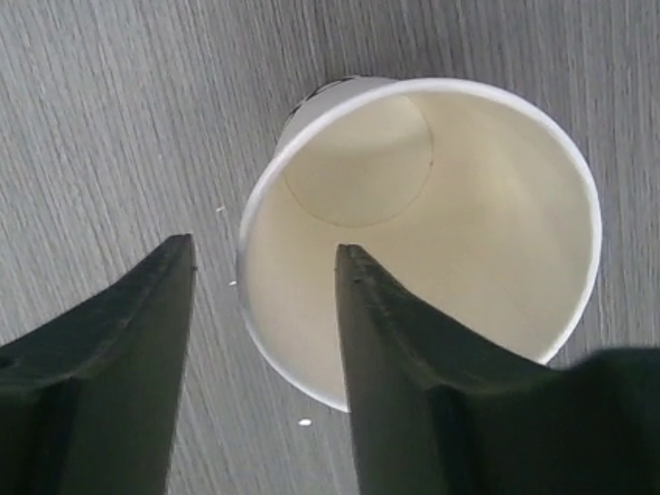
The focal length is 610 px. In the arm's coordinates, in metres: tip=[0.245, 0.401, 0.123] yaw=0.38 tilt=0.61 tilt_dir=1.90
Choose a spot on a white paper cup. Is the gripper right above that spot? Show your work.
White paper cup: at (358, 151)
Where the gripper would land: (261, 256)
Offset right in the image ≈ 0.040 m
Offset up in the image ≈ 0.004 m
Image right, in the arm's axes = (cos(yaw), sin(yaw)) = (cos(0.38), sin(0.38)) = (0.929, 0.371)
Image up, in the arm's axes = (-sin(yaw), cos(yaw)) = (-0.371, 0.929)
Move = offset right × image right + offset up × image up = 0.040 × (0.929, 0.371) + 0.004 × (-0.371, 0.929) = (0.036, 0.019) m
Goal = tip + move = (0.245, 0.401) + (0.036, 0.019) = (0.281, 0.420) m
Length of the move = √(0.036² + 0.019²) = 0.041 m
Lined up (within 0.02 m)? 0.041 ≥ 0.02, so no
